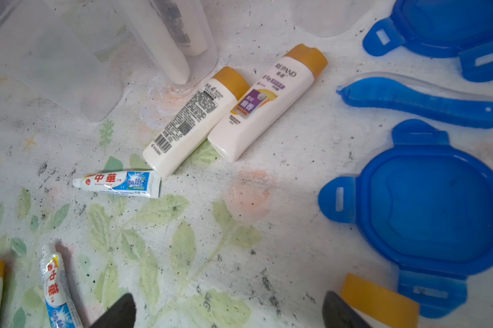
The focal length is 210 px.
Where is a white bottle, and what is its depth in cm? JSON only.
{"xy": [287, 78], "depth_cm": 18.2}
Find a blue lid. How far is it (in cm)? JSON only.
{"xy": [429, 204], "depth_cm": 14.4}
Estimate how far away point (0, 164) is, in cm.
31.2
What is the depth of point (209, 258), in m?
0.183
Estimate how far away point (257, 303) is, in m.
0.163
